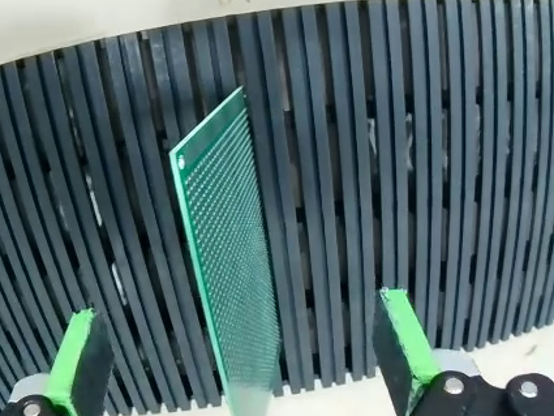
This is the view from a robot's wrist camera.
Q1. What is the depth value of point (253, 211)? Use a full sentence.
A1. In camera coordinates, point (253, 211) has a depth of 18 cm.

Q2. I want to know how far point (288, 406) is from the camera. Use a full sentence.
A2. From the lens, point (288, 406) is about 25 cm away.

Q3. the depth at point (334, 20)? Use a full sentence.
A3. In this image, the depth of point (334, 20) is roughly 16 cm.

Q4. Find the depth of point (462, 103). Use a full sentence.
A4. From the lens, point (462, 103) is about 18 cm away.

